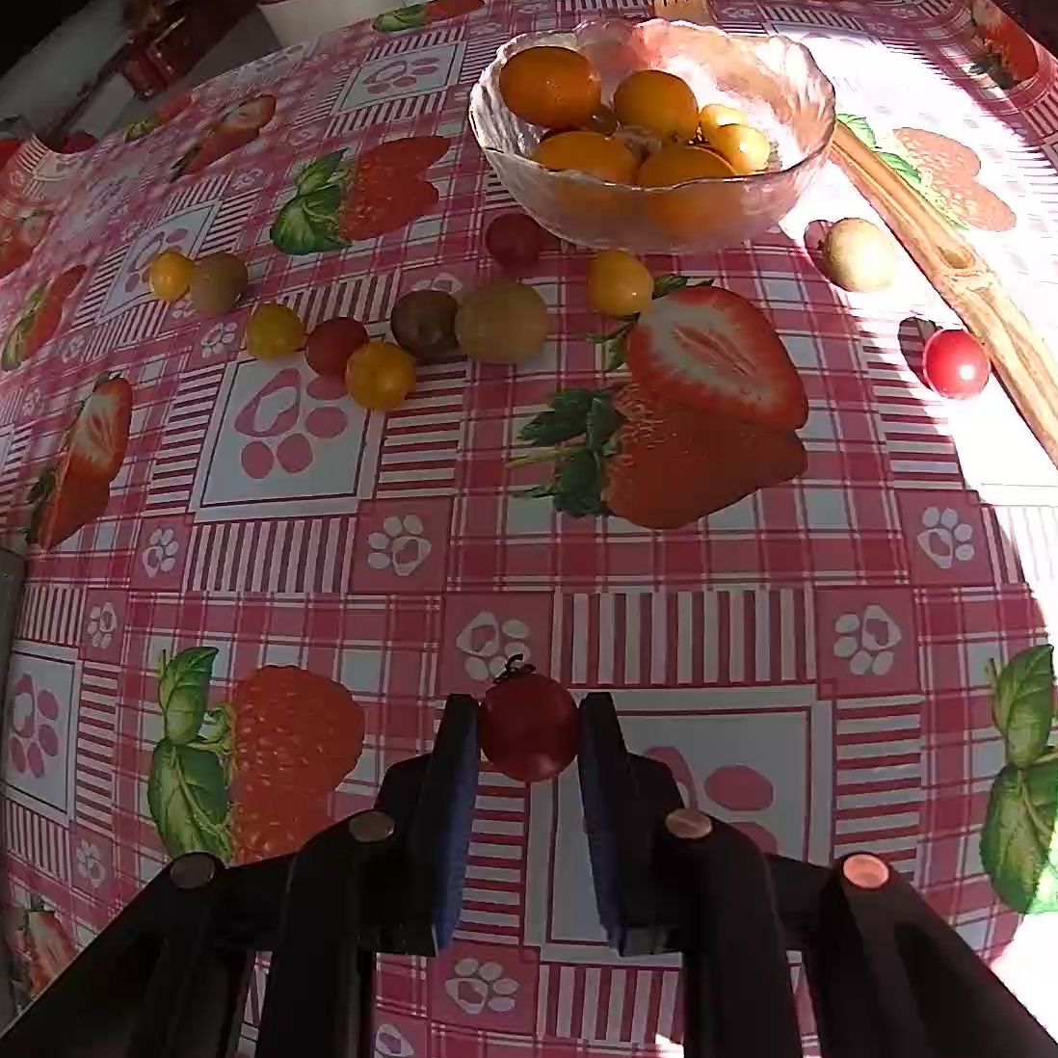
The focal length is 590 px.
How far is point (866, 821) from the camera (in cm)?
11.9
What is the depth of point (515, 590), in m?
0.154
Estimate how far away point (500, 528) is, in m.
0.160
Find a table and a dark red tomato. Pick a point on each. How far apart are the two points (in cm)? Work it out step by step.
Table: pixel (733, 582), depth ≈ 14.3 cm
Dark red tomato: pixel (531, 727), depth ≈ 11.3 cm
Gap in the image plane ≈ 5.8 cm
Depth gap = 14.3 - 11.3 = 3.0 cm
Total distance = √(gap in the image plane² + depth gap²) = √(5.8² + 3.0²) = 6.5 cm
